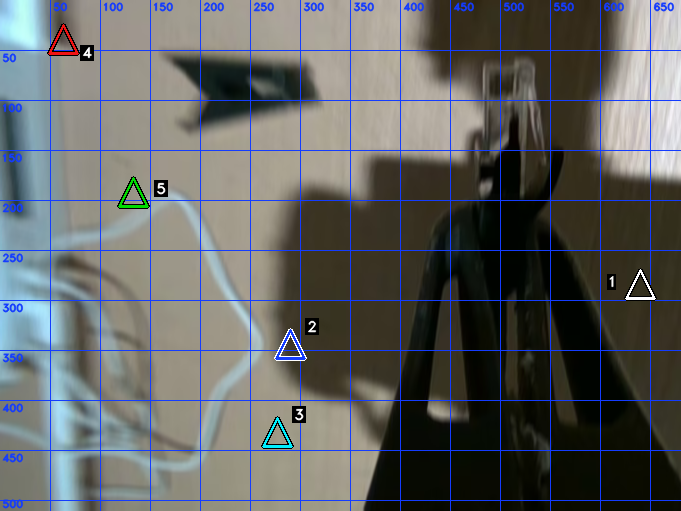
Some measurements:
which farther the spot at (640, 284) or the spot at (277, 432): the spot at (277, 432)
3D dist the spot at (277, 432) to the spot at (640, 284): 186 millimeters
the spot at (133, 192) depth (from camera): 325 millimeters
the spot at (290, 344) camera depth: 295 millimeters
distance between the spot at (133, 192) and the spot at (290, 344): 109 millimeters
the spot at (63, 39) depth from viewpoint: 324 millimeters
